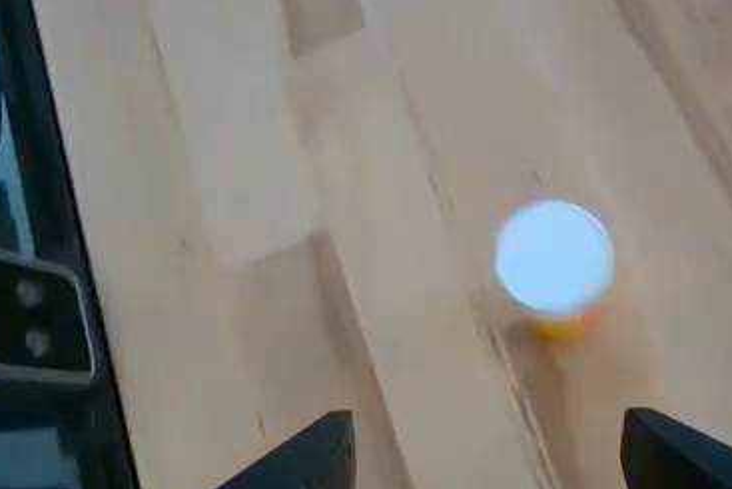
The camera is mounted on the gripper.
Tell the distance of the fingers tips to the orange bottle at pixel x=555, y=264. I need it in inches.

about 2.1 in

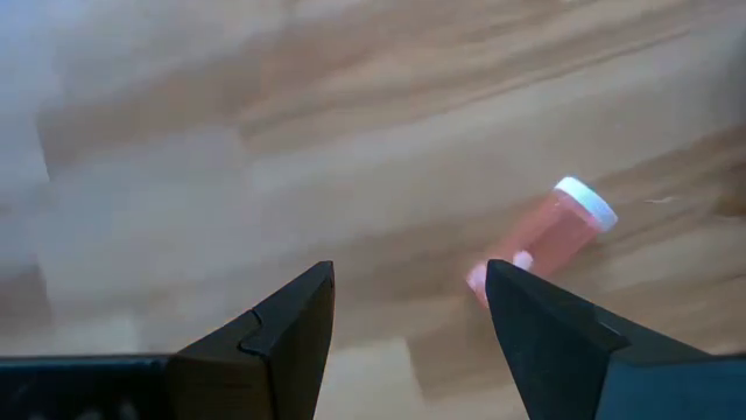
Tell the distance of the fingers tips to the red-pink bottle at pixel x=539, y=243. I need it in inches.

about 3.6 in

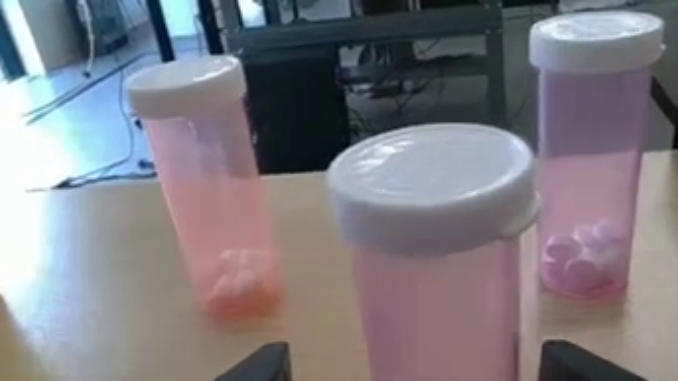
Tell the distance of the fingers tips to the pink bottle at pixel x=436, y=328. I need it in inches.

about 1.1 in

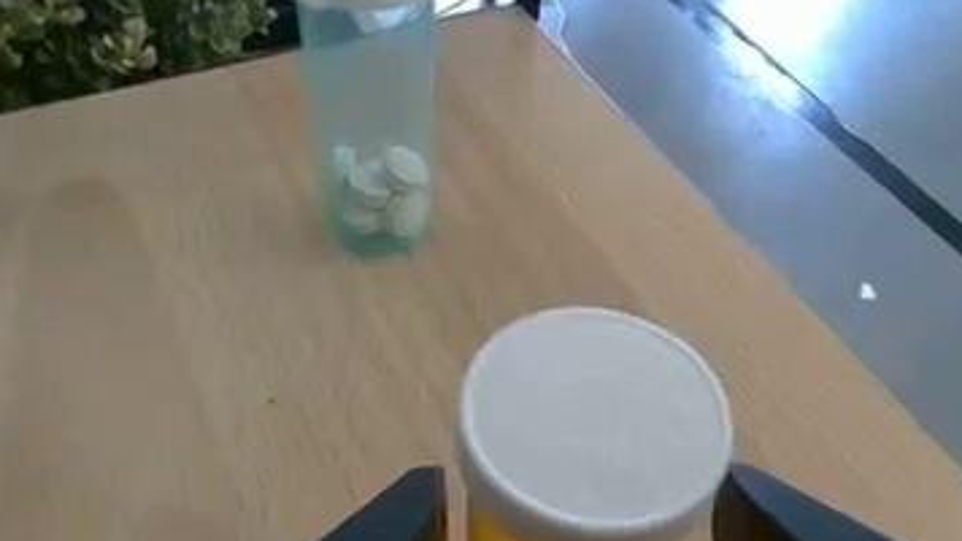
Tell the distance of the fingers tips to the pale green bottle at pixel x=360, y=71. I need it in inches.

about 3.4 in

